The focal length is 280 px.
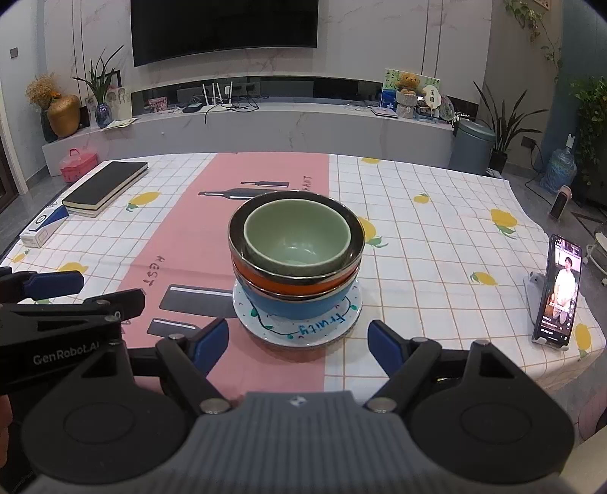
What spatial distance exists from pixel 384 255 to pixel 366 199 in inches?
5.98

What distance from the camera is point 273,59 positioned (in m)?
1.44

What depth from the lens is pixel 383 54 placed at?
1.36 m

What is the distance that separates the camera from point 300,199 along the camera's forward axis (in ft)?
0.85

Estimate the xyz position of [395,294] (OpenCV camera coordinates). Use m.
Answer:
(0.116, 0.045, 0.327)

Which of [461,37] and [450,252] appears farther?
[461,37]

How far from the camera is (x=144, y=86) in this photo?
1510 millimetres

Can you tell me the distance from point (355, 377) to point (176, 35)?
1.93m

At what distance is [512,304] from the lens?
310 mm

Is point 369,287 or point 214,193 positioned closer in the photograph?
point 369,287

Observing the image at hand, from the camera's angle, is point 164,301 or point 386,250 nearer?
point 164,301

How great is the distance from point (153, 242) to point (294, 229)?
0.841 ft

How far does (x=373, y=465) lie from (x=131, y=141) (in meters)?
2.03

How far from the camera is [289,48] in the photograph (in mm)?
1387

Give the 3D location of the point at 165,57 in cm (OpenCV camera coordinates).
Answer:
(-83.8, -124.8, 131.9)

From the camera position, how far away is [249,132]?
1.52m

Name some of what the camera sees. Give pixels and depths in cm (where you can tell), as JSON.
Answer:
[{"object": "lemon-print tablecloth", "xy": [436, 236], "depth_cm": 41.9}, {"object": "white plate", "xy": [300, 331], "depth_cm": 26.9}, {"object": "blue bowl", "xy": [300, 304], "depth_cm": 23.5}, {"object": "orange bowl", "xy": [292, 283], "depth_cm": 21.8}, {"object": "pale green bowl", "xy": [296, 239], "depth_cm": 25.1}, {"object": "phone", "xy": [558, 291]}]

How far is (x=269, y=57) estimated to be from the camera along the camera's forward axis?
1431 mm
